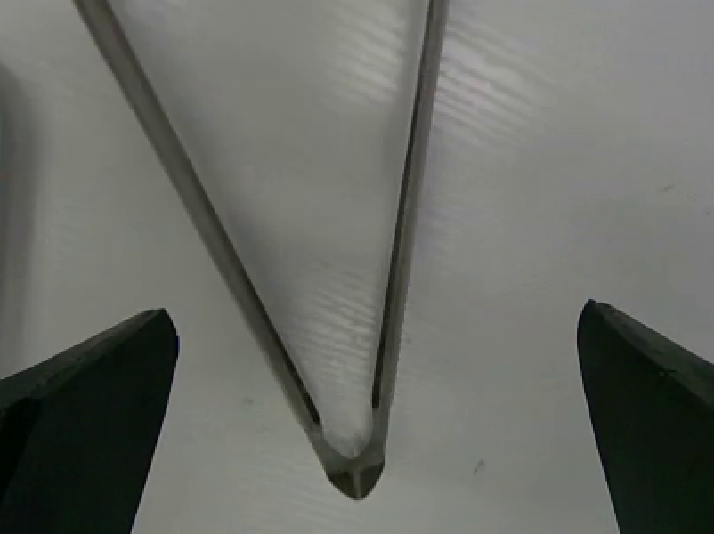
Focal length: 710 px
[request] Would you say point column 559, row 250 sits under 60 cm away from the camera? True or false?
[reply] true
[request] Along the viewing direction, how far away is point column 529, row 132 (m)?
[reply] roughly 0.233 m
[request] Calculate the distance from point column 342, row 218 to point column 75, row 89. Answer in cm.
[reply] roughly 9.2 cm
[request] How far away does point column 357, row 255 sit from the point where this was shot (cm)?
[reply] roughly 24.1 cm
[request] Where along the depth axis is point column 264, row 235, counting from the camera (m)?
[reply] roughly 0.237 m
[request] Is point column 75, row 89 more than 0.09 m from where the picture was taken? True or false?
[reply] true
